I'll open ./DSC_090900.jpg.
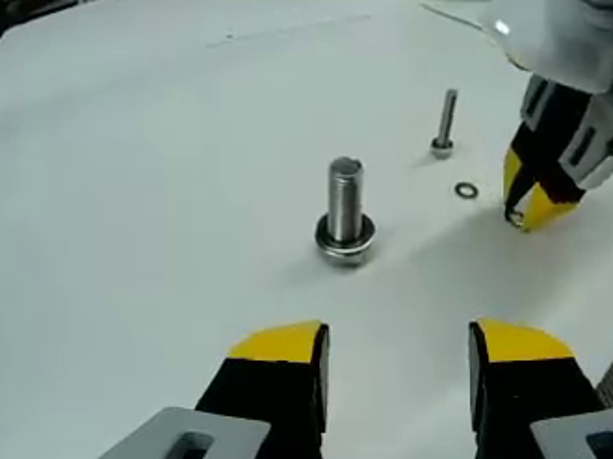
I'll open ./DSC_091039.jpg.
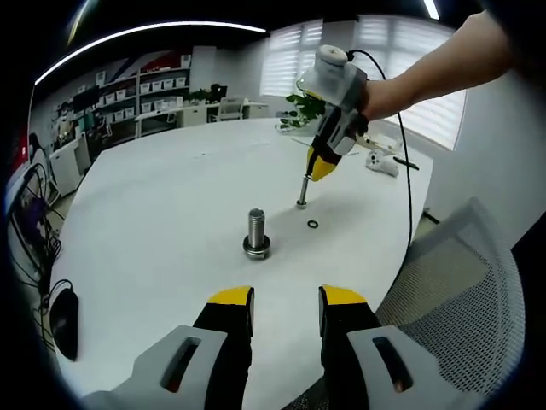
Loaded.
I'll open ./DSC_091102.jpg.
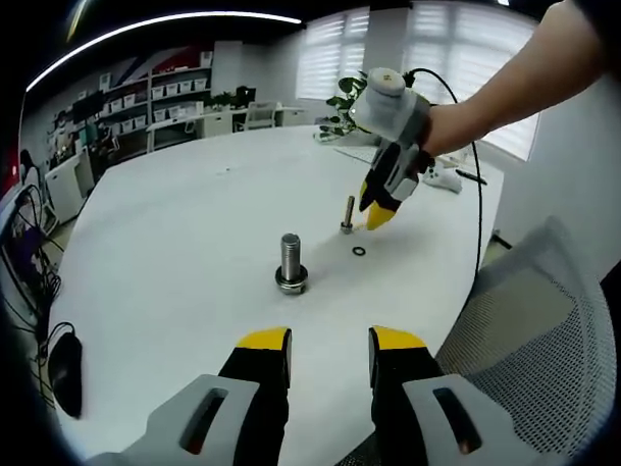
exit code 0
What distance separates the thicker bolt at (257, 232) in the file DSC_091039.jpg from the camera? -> ~21.3 centimeters
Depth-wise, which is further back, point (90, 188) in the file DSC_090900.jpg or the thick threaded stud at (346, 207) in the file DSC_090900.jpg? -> Point (90, 188) in the file DSC_090900.jpg
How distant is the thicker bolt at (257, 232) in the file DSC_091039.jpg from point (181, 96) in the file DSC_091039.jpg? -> ~346.1 centimeters
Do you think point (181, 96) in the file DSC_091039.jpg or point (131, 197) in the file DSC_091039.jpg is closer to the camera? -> Point (131, 197) in the file DSC_091039.jpg
